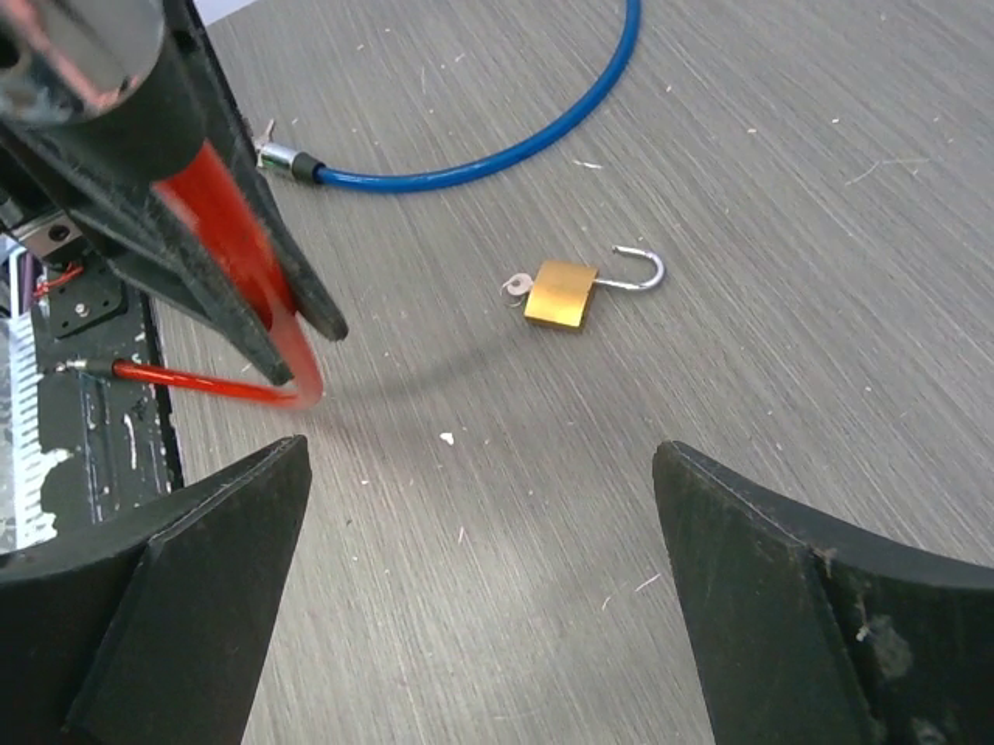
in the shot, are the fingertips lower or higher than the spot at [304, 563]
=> Higher.
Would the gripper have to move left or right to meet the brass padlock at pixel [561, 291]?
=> Right.
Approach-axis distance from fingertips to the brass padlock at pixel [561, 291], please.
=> 23.1 cm.
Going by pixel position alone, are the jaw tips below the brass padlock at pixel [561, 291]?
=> Yes.
